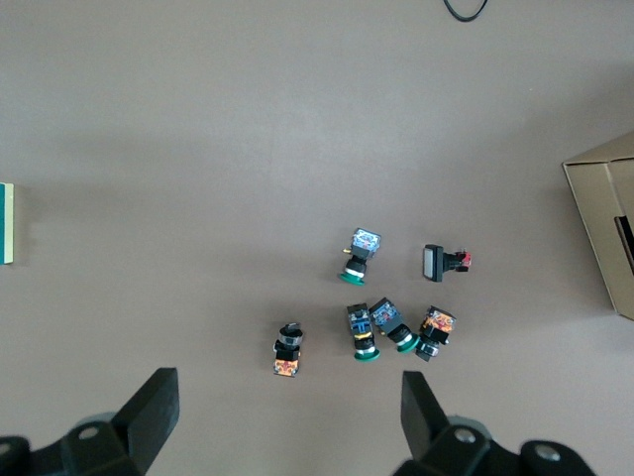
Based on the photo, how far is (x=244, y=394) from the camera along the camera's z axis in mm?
599

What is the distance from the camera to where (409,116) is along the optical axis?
1.783ft

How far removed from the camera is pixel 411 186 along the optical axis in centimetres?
55.5

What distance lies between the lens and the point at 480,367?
58.7cm

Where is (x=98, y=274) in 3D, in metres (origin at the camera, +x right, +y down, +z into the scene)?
(-0.336, 0.053, 0.580)

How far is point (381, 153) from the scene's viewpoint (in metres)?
0.55

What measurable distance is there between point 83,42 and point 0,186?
23.9cm

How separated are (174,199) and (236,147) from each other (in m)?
0.12

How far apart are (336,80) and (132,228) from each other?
36.9cm

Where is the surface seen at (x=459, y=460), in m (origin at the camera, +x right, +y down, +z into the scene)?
(0.035, 0.055, 0.095)

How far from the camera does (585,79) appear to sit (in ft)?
1.75

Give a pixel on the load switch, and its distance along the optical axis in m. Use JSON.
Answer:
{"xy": [5, 223], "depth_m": 0.560}

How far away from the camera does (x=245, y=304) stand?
0.58 metres

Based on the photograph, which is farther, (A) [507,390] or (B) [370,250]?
(A) [507,390]

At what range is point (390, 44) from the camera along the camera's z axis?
532mm

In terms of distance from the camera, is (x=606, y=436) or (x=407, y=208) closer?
(x=407, y=208)

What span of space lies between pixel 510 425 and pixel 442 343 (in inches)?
7.66
